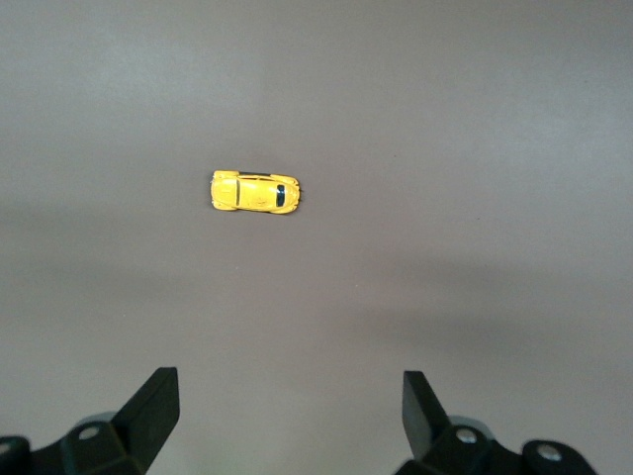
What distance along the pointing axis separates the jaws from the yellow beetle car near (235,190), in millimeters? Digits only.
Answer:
296
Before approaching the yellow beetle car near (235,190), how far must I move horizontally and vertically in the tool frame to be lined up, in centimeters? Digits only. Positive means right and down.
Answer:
-8.3, -8.3
